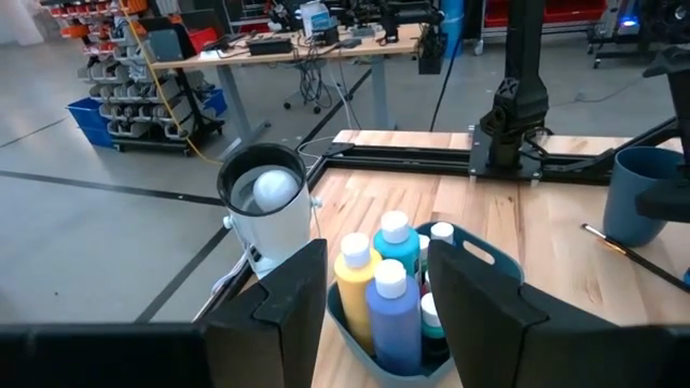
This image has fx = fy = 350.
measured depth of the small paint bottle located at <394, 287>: 30.2 cm
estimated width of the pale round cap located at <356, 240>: 2.7 cm
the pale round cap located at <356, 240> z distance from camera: 34.2 cm
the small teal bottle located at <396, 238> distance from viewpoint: 35.2 cm
